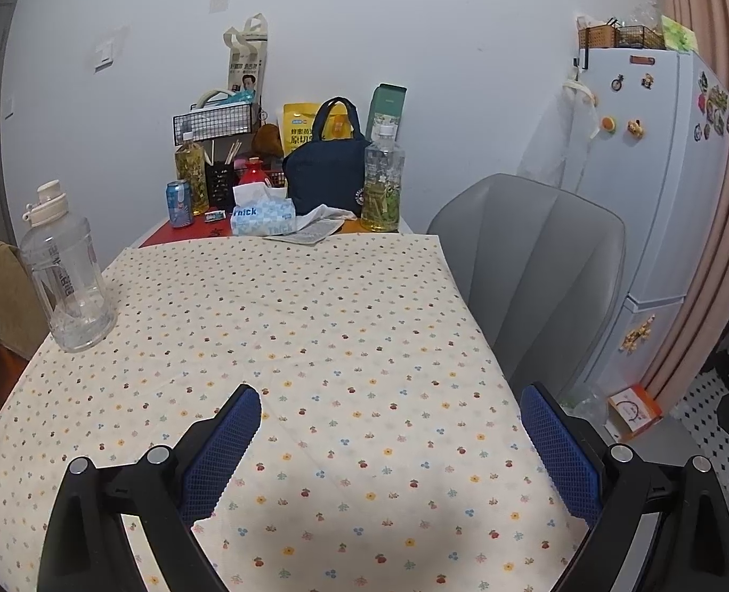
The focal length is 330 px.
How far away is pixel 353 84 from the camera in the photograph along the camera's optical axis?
35.22 inches

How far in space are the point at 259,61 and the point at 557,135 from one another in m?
1.072

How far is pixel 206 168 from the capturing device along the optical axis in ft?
2.680

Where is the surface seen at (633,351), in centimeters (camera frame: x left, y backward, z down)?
(-101.7, -92.5, 21.5)

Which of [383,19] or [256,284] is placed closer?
[256,284]

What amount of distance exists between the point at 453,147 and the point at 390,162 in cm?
53.0

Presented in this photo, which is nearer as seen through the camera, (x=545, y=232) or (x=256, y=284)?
(x=256, y=284)

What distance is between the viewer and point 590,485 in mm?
55

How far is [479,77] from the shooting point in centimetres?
90.1

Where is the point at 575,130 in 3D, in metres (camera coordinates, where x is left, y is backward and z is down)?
(-0.776, -0.924, -0.627)

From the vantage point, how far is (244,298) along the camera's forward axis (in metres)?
0.463

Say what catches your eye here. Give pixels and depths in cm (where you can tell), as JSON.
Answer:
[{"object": "crumpled cloth", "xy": [320, 223], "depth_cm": 73.2}, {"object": "clear water jug", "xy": [67, 279]}, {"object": "blue can", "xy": [179, 204], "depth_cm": 69.1}, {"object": "navy bag", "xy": [328, 172], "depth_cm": 71.9}, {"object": "flowered tablecloth", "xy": [304, 338], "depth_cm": 39.7}, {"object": "tissue pack", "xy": [262, 216], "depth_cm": 63.9}]

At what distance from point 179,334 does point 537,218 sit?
716 mm

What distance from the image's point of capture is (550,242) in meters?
0.610

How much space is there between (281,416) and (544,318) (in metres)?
0.554

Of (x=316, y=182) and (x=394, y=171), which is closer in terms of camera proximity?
(x=394, y=171)

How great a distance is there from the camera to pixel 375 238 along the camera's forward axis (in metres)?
0.660

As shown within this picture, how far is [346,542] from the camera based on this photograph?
0.631 feet
